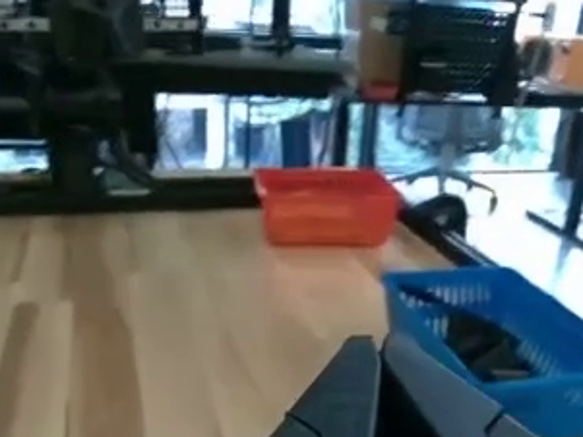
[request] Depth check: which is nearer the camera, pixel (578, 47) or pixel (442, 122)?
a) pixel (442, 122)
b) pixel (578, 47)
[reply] b
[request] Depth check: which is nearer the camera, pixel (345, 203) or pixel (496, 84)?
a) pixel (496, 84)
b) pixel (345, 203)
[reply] b
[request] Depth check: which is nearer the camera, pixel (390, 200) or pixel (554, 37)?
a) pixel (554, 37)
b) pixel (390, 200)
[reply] b
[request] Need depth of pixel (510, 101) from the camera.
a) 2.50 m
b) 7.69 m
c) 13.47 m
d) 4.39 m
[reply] a
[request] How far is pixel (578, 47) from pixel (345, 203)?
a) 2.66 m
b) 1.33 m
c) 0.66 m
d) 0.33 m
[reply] a
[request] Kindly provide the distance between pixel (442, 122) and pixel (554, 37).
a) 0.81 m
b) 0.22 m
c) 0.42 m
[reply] a
